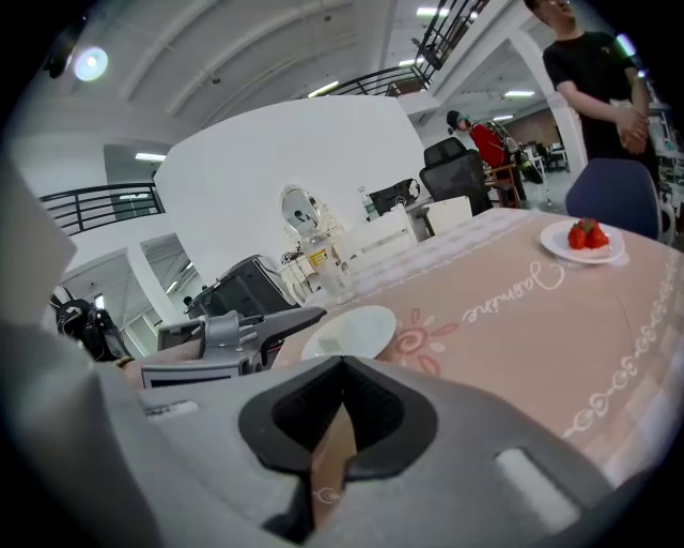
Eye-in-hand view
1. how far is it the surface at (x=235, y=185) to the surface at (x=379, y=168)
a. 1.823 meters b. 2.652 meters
a
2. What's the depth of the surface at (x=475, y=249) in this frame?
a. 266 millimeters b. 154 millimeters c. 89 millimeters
a
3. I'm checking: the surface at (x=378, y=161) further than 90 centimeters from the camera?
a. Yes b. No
a
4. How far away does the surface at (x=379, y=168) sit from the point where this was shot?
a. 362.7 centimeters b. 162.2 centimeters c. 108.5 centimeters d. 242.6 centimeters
b
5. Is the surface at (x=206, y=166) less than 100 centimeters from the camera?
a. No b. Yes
a
